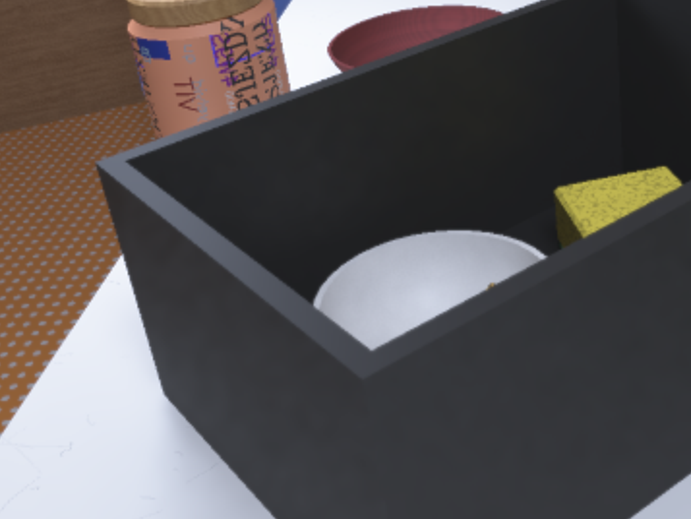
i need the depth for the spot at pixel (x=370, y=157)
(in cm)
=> approximately 50.3 centimetres
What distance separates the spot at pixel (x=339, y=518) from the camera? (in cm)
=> approximately 35.1 centimetres
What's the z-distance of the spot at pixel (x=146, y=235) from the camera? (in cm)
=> approximately 41.7 centimetres
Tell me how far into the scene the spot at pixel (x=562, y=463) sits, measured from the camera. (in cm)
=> approximately 35.1 centimetres
